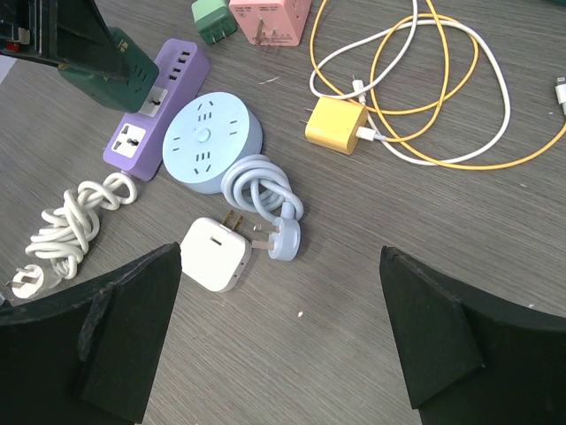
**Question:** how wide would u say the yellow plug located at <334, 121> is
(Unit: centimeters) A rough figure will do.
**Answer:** around 4 cm

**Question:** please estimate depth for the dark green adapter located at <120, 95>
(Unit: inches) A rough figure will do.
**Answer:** around 13 in

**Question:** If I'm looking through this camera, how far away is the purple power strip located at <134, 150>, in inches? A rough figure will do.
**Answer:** around 14 in

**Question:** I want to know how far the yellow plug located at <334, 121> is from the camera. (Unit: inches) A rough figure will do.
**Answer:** around 12 in

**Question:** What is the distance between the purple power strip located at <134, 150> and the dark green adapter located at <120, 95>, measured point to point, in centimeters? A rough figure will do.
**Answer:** around 6 cm

